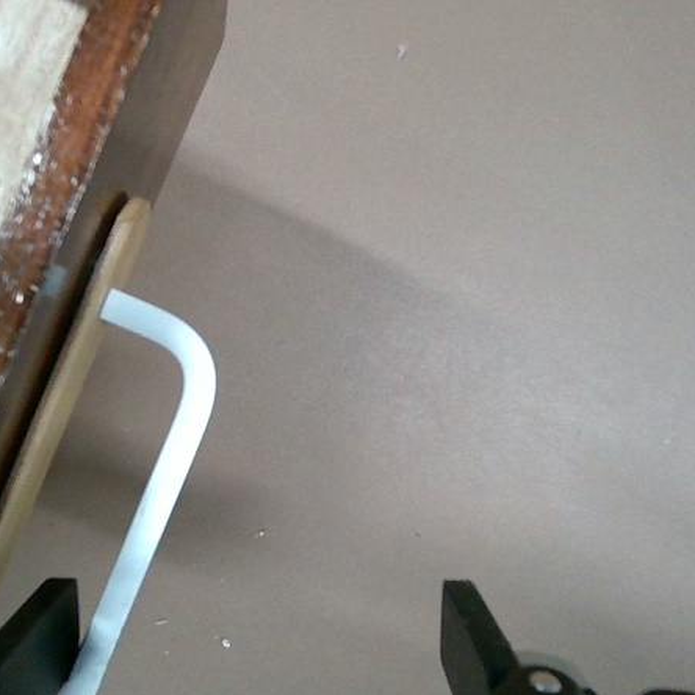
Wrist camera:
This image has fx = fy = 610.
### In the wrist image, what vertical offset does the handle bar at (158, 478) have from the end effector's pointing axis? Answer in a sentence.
The TCP, moving up or down in the tool frame to center on the handle bar at (158, 478), needs to go 43mm up.

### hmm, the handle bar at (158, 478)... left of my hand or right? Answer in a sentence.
Relative to my fingers, the handle bar at (158, 478) is on my left.

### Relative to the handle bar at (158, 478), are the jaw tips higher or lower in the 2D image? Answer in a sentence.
The jaw tips are lower in the 2D image.

